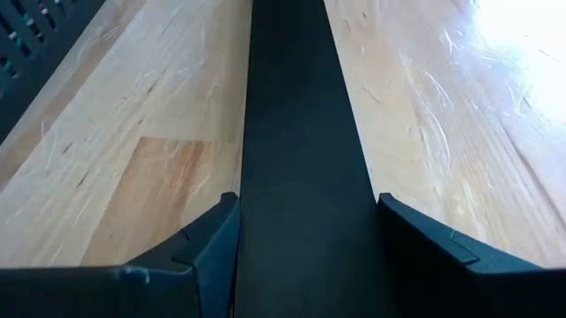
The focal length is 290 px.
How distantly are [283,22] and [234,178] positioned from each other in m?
0.09

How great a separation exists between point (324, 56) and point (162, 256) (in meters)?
0.11

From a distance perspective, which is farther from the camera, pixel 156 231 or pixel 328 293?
pixel 156 231

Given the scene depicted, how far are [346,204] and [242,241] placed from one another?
1.39 inches

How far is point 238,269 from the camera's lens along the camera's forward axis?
0.08m

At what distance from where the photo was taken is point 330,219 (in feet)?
0.30

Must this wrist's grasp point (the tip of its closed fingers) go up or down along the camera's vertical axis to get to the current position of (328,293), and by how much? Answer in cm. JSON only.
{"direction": "down", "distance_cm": 1.9}

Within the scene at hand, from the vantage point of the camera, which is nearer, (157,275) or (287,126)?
(157,275)

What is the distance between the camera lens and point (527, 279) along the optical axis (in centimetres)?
4.5

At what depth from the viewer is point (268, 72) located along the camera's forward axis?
131 mm

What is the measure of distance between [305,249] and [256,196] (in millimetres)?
24

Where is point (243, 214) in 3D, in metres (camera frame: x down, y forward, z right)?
(0.019, 0.097, -0.013)

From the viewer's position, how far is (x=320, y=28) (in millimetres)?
152

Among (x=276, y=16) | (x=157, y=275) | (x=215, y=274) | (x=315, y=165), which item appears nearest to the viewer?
(x=157, y=275)

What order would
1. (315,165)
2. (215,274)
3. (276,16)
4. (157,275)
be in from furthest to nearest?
1. (276,16)
2. (315,165)
3. (215,274)
4. (157,275)

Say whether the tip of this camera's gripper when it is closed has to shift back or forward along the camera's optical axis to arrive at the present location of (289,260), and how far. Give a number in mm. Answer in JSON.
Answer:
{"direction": "back", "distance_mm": 25}

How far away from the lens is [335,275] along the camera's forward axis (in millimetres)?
82

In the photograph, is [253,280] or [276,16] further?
[276,16]

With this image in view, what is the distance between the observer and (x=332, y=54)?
138 millimetres

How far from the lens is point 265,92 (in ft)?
0.40

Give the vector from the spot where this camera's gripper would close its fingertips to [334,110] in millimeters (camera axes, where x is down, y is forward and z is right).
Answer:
(-38, 8, 10)

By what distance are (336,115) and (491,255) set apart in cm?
7.0

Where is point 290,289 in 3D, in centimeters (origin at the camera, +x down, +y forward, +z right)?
(3.6, 8.0, 0.2)

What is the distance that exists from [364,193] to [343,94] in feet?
0.15

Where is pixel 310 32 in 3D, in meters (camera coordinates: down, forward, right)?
(-0.067, 0.151, 0.014)

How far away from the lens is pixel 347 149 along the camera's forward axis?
106mm

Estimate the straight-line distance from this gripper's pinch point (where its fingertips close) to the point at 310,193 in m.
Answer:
0.01
